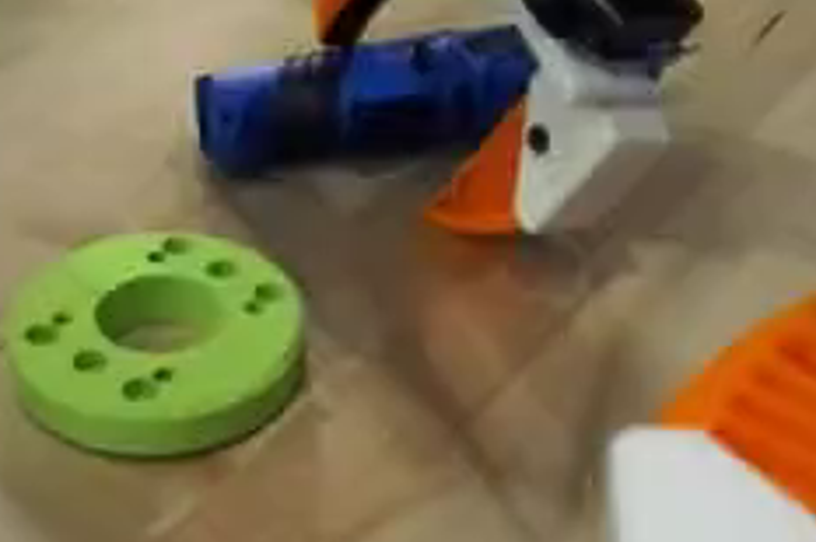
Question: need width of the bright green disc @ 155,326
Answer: Just about 8.4 cm.

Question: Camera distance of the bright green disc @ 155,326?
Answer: 40.9 cm.

